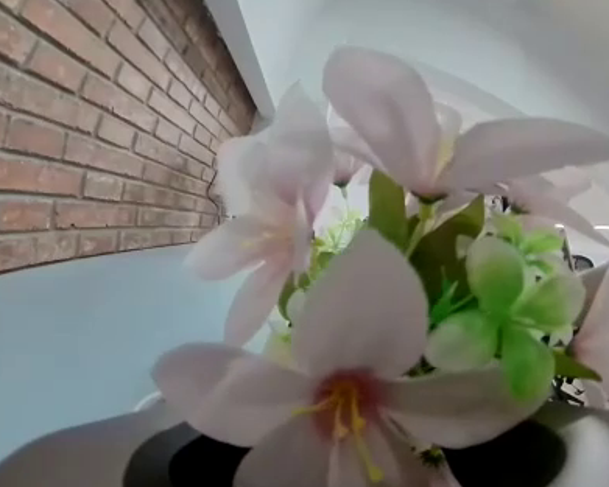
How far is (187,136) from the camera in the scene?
68.6cm

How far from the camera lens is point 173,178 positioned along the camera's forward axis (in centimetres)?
67.5

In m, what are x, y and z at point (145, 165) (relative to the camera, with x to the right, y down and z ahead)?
(-0.400, -0.201, 0.544)

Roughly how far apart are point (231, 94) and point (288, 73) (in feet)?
1.218

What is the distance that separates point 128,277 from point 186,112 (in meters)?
0.516

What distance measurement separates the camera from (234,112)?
929mm

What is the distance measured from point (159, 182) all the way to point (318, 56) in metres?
1.035

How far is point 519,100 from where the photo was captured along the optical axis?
1100 millimetres

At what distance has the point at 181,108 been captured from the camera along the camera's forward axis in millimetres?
614

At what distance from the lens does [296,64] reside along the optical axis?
1095mm

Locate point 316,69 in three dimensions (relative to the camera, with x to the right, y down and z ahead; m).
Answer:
(0.038, -0.901, 1.092)

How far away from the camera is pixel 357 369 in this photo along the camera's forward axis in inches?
2.40

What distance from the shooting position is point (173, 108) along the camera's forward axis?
0.582m

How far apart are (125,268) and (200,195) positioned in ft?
1.602

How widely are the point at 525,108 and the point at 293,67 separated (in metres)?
1.538

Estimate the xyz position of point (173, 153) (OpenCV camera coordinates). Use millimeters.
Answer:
(-381, -265, 644)

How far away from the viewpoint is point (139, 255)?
0.524 metres
